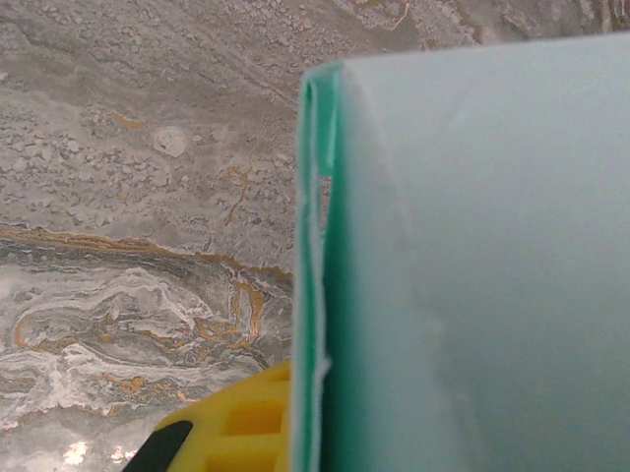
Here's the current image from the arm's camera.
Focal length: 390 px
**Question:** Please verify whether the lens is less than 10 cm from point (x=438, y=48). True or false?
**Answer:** false

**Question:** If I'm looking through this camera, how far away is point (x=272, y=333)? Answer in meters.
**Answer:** 0.144 m

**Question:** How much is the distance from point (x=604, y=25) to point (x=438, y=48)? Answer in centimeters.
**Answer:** 9.1 cm

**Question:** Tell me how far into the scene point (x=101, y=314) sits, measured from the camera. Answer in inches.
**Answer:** 5.0 in

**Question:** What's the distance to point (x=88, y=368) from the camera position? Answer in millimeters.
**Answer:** 128 mm

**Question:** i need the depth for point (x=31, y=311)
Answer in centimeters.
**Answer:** 12.2 cm

